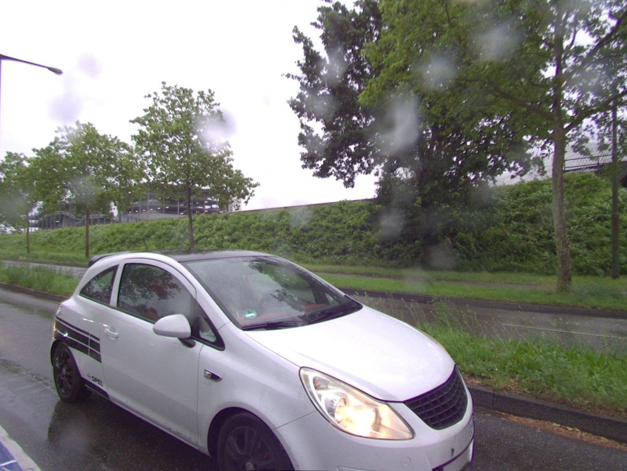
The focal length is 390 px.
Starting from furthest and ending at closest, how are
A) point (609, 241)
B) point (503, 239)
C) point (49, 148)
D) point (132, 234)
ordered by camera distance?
point (132, 234), point (49, 148), point (503, 239), point (609, 241)

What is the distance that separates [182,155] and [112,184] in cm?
1417

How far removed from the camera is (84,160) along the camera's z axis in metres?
29.4

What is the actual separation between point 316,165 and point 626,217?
1668 centimetres

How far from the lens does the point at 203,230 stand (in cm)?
4715

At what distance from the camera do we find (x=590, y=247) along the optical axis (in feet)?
70.3

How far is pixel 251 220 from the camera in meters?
42.6

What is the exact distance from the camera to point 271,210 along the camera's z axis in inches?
1865

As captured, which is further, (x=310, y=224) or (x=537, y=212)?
(x=310, y=224)

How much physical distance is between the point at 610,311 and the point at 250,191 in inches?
773

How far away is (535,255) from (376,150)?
1054cm

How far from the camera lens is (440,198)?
20.0 meters

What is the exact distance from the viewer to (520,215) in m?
26.1

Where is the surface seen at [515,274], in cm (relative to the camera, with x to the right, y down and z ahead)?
(1052, 199, 2133)

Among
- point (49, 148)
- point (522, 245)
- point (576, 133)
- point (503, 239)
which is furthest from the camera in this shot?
point (49, 148)

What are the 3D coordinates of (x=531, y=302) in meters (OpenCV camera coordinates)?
(5.70, 1.70, 10.68)

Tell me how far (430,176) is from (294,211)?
2223 centimetres

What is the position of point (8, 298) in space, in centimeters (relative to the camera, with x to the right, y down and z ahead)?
(-1008, 200, 1223)

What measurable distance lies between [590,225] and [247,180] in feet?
64.8

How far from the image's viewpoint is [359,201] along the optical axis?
3658cm

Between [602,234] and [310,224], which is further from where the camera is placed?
[310,224]

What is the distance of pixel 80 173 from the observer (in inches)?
1206

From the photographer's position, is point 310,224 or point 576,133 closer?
point 576,133
